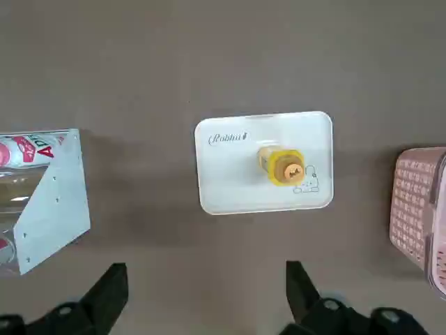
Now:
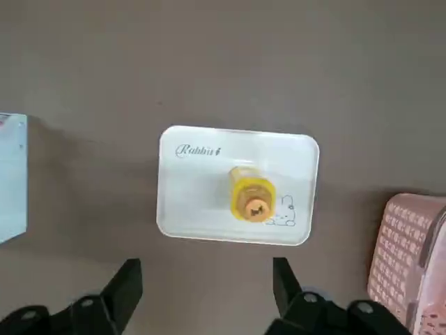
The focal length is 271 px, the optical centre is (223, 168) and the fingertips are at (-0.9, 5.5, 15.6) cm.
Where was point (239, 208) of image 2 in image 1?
[277, 176]
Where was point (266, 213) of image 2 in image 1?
[301, 175]
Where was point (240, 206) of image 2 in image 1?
[277, 174]
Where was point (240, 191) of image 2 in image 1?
[275, 161]
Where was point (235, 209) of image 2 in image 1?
[274, 177]
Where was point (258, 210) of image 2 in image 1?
[295, 172]
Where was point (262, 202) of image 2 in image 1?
[297, 165]
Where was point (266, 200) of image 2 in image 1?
[299, 164]
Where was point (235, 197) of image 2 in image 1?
[272, 167]
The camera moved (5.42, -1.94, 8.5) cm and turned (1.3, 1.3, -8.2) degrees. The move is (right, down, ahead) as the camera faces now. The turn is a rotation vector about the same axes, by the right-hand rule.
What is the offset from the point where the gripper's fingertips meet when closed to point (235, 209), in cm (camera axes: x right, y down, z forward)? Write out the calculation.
Same point in image 1: (274, 177)
Lens distortion: small
With the camera's turn undone = (274, 177) rotated by (-1.3, -1.3, 8.2) degrees = (266, 190)
Shift in x = 266 − 235 = 31 px
Pixels from centre = 266 − 223 = 43 px
Depth = (focal length × move right − pixels from centre × move ahead) / shift = (271 × 5.42 − 43 × 8.5) / 31 = (1468.82 − 365.5) / 31 = 1103.32 / 31 = 35.6 cm
Right of the camera = (x − centre x) × depth / focal length = (235 − 223) × 35.6 / 271 = 1.6 cm
Down from the camera = (y − centre y) × depth / focal length = (209 − 168) × 35.6 / 271 = 5.4 cm
From the fingertips = (right, down, depth) − fingertips = (1.6, 5.4, 35.6) − (-0.9, 5.5, 15.6) = (2.5, -0.1, 20.0) cm
Between the fingers? no
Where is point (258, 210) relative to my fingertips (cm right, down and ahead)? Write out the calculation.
Same point in image 1: (295, 172)
Lens distortion: small
With the camera's turn undone = (295, 172) rotated by (-1.3, -1.3, 8.2) degrees = (287, 188)
Shift in x = 287 − 258 = 29 px
Pixels from centre = 287 − 223 = 64 px
Depth = (focal length × move right − pixels from centre × move ahead) / shift = (271 × 5.42 − 64 × 8.5) / 29 = (1468.82 − 544) / 29 = 924.82 / 29 = 31.9 cm
Right of the camera = (x − centre x) × depth / focal length = (258 − 223) × 31.9 / 271 = 4.1 cm
Down from the camera = (y − centre y) × depth / focal length = (210 − 168) × 31.9 / 271 = 4.9 cm
From the fingertips = (right, down, depth) − fingertips = (4.1, 4.9, 31.9) − (-0.9, 5.5, 15.6) = (5.0, -0.6, 16.3) cm
Between the fingers? no
